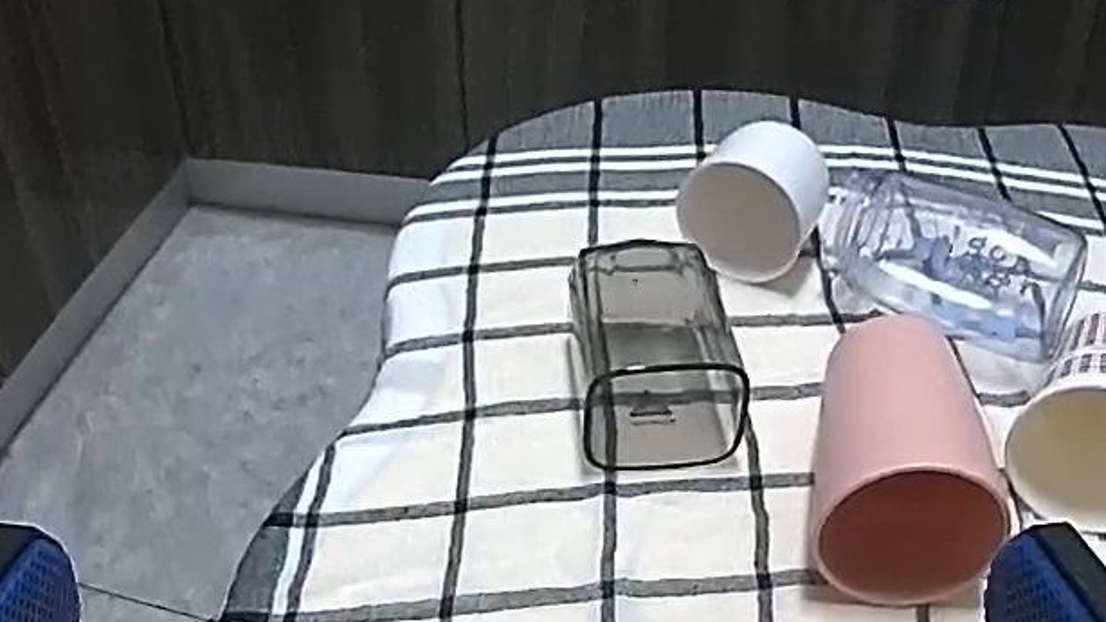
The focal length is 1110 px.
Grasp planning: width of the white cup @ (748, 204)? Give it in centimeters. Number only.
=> 8.0
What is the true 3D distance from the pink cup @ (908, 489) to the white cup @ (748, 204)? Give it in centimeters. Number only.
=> 18.8
